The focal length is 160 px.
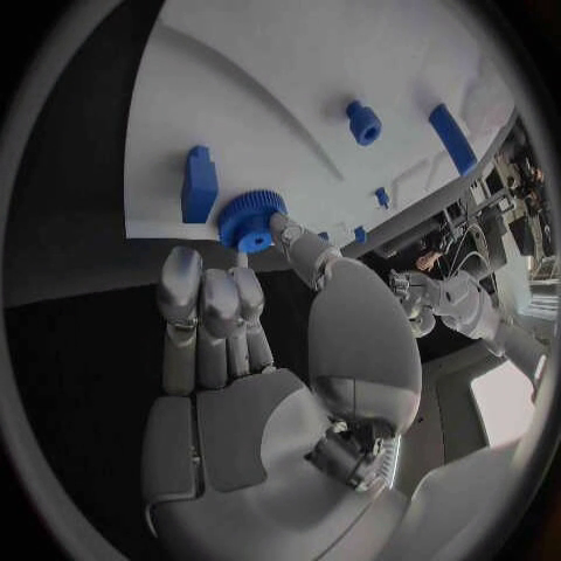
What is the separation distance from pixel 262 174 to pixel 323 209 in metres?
0.096

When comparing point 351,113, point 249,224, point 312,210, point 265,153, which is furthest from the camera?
point 312,210

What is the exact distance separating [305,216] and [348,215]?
0.079 m

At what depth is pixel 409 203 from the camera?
0.236m

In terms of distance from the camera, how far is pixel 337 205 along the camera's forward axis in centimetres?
16.7

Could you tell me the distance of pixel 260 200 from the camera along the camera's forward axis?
0.371 ft

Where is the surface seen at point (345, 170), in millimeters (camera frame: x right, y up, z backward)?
(58, 74, -112)

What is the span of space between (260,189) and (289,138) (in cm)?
4.3

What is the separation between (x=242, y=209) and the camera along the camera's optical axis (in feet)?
0.359

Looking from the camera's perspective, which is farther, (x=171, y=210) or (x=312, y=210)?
(x=312, y=210)

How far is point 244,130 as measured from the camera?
0.067 meters

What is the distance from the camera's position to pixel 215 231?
13.7 centimetres

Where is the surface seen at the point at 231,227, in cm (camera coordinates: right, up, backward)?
(-3.5, 3.4, -12.0)

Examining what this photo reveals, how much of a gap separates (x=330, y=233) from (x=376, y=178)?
0.376 feet

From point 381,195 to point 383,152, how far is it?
0.070m

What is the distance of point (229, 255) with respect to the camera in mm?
213

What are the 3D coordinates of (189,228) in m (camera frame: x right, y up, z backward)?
(-0.072, 0.035, -0.118)

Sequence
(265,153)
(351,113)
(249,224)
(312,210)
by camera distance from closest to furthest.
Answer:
1. (351,113)
2. (265,153)
3. (249,224)
4. (312,210)

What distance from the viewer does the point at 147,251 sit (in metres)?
0.131

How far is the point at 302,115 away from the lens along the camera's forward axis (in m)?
0.062

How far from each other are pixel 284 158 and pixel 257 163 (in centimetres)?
1.8

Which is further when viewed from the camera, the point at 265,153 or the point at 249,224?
the point at 249,224

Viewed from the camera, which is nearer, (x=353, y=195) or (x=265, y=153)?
(x=265, y=153)
